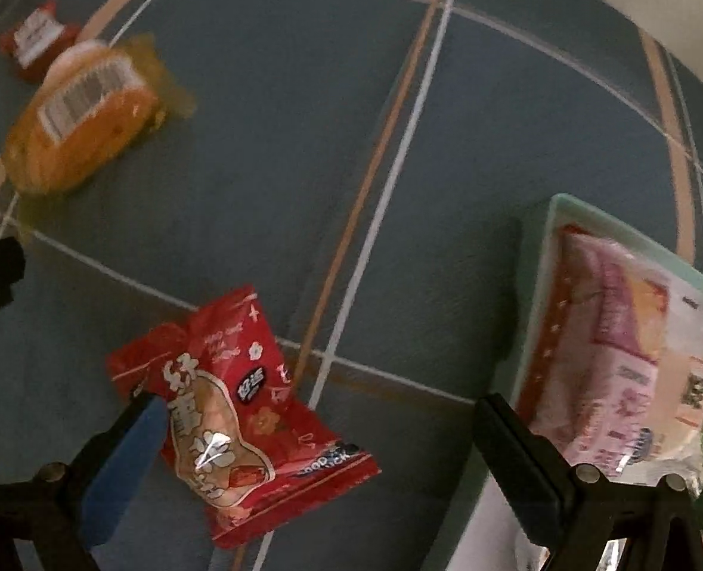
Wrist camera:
Depth of the spot at <530, 328> from the viewer? 12.6 cm
Checking: how far is the spot at <138, 505> from my camera right now? 12.6 cm
Compute the depth of the spot at <218, 400> in camera coordinates. 10.7 cm
What's the depth of the spot at <437, 558> in this frame? 12.4 cm
From this vantage point, how far off is the spot at <222, 273>? 14.6 cm
